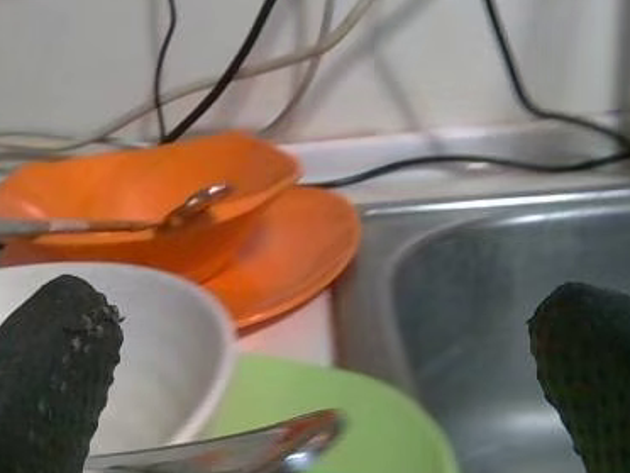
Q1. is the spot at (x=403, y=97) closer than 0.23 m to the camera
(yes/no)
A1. No.

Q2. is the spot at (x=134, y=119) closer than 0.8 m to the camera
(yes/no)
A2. Yes.

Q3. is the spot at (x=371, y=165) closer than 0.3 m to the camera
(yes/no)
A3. No.

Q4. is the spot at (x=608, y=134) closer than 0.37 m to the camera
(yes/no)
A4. No.

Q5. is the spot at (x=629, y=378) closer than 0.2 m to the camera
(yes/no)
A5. Yes.

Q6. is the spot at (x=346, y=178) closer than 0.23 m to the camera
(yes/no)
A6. No.

